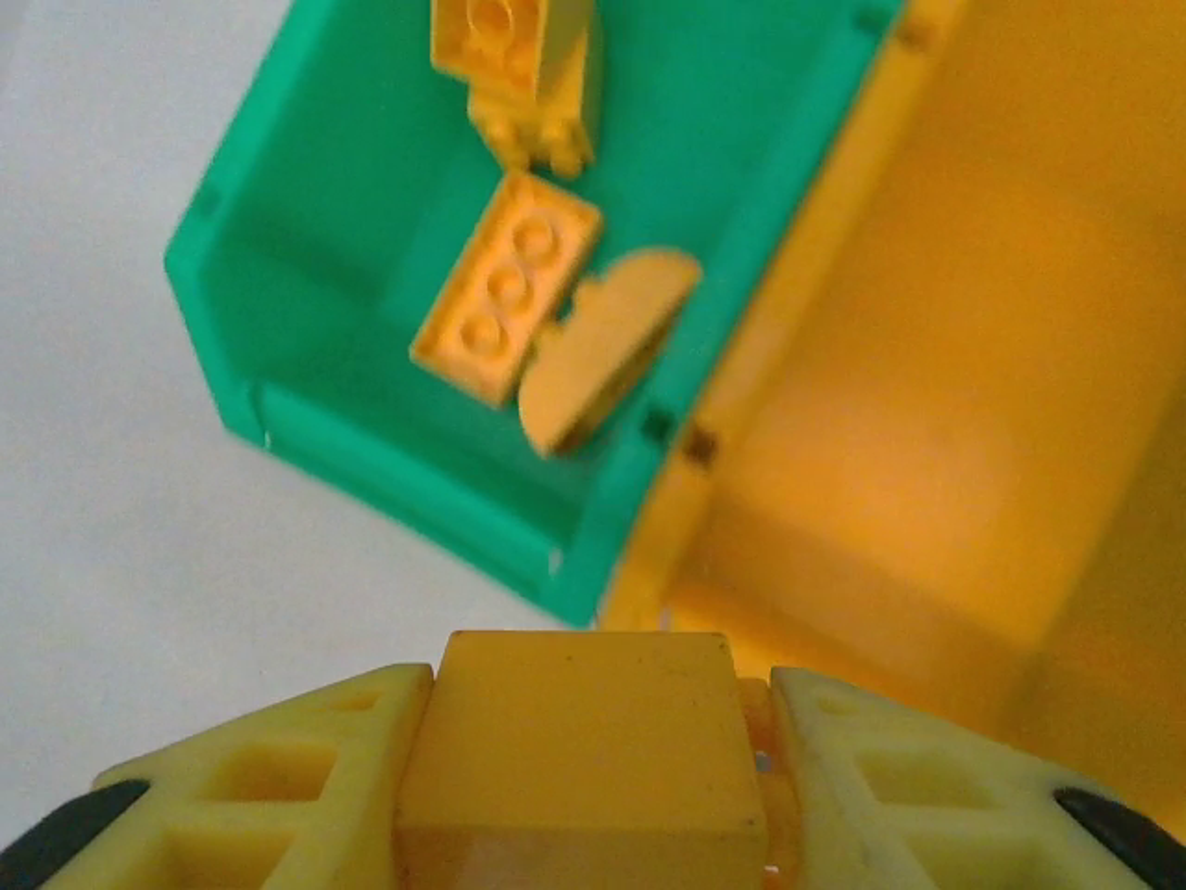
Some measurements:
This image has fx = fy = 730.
**What depth direction, closer to the camera or farther from it, takes the square yellow brick located at column 582, row 761 to the yellow lego located at column 538, row 232?**
farther

**Is the yellow lego located at column 538, row 232 over 1 cm across?**
Yes.

**Which way in the image, up or down, should the robot move the square yellow brick located at column 582, row 761 to put it at the yellow lego located at column 538, row 232?**
up

